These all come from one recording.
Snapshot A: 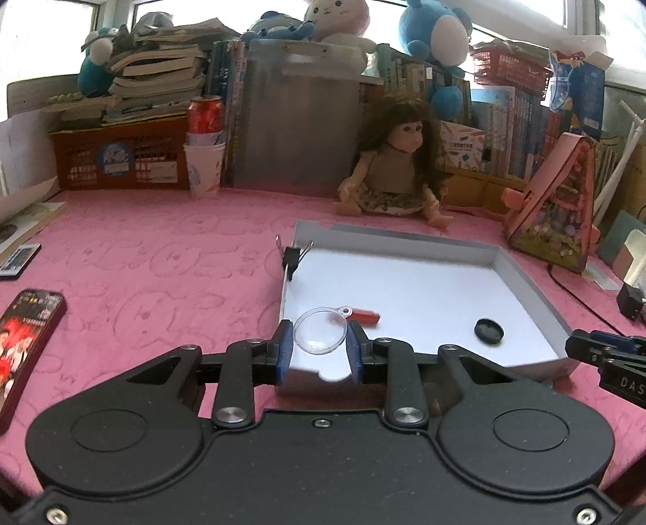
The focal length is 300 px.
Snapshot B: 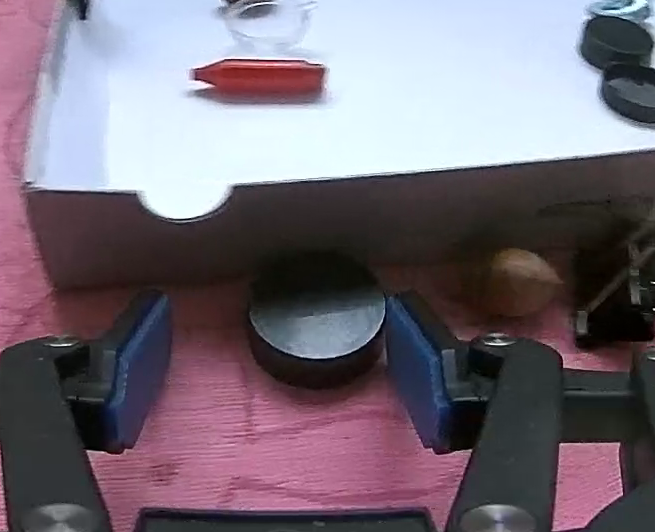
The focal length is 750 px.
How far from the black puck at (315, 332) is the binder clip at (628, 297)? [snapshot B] About 3.1 in
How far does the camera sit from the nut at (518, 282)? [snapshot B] About 7.1 in
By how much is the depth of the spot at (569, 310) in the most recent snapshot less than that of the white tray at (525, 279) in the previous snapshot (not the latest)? 5.4 in
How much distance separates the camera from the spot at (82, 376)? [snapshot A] About 6.7 in
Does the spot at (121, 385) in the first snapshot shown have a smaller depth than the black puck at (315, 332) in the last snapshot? Yes
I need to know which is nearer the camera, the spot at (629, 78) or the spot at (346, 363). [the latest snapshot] The spot at (346, 363)
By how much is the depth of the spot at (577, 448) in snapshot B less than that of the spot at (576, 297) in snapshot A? 7.4 in
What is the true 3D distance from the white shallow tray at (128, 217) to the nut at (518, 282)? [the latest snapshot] About 3.7 in
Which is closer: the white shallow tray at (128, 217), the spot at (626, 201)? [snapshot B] The white shallow tray at (128, 217)
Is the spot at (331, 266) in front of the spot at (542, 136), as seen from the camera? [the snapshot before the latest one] Yes
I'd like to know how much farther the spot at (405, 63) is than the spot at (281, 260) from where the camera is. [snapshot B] About 3.5 in
